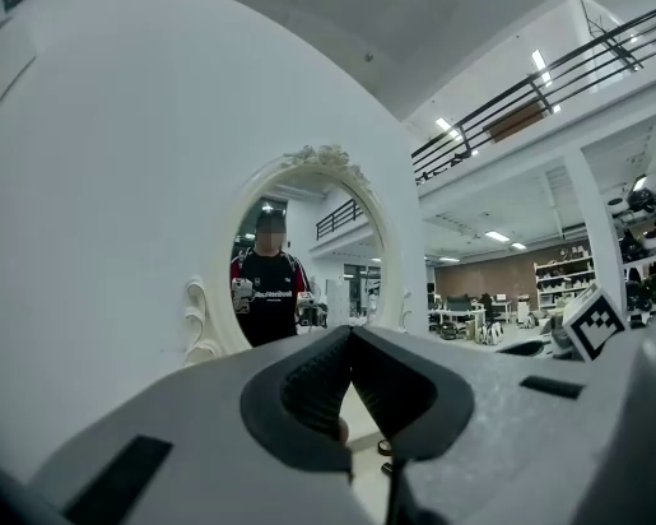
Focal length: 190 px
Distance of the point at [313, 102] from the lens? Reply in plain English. Close to 55.1 centimeters.
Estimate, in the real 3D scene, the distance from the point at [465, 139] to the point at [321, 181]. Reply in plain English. Estimated: 308.2 centimeters.
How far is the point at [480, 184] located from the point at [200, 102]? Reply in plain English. Best guess: 290.5 centimeters.
